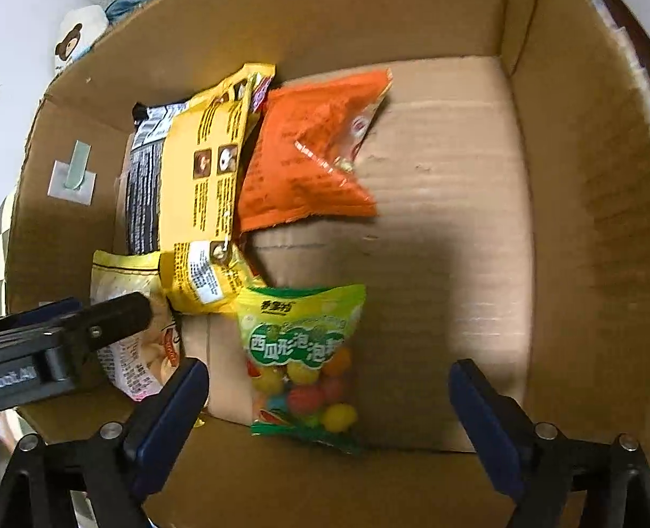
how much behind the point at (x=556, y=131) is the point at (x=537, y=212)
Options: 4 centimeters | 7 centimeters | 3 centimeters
3 centimeters
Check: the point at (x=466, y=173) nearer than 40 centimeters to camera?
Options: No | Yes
Yes
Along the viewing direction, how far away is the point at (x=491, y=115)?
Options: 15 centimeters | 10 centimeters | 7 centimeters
15 centimeters
